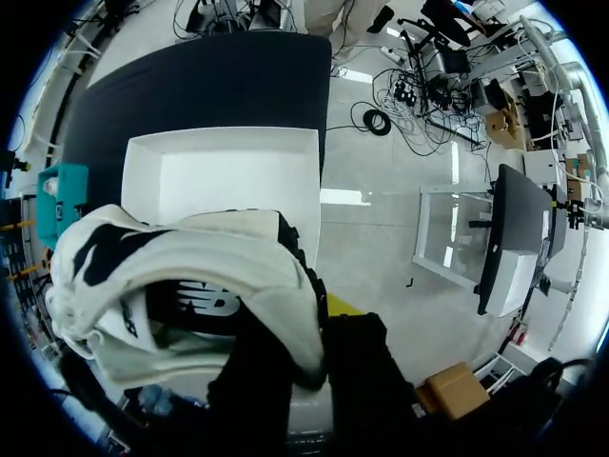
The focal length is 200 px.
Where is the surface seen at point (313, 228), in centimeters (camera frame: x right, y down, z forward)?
(0.7, 0.8, 31.5)

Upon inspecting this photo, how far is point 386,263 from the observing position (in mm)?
1336

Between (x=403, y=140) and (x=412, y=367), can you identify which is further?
(x=412, y=367)

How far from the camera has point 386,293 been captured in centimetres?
136.8

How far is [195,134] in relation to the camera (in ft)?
0.948

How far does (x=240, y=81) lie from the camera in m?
0.387

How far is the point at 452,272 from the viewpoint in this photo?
929 millimetres

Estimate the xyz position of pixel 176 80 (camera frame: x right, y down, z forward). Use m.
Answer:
(-0.373, -0.404, 0.359)

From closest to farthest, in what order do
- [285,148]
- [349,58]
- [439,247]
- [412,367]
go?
[285,148]
[349,58]
[439,247]
[412,367]

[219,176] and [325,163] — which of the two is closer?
[219,176]

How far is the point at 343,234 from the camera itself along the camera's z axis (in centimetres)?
127.4

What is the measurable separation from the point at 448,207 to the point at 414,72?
1170 millimetres

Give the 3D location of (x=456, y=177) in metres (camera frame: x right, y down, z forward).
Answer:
(1.240, -0.391, 1.326)

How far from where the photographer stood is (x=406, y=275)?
4.493 ft

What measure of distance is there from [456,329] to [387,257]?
4.863 ft

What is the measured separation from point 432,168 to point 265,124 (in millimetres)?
1384

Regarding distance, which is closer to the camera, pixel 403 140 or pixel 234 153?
pixel 234 153

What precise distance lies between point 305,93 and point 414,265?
4.610 feet

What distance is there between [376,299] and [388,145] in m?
1.114

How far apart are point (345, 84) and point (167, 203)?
1340 mm

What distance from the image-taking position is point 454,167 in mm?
1313

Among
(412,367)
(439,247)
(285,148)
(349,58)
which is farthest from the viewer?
(412,367)

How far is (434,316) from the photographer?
1477 millimetres
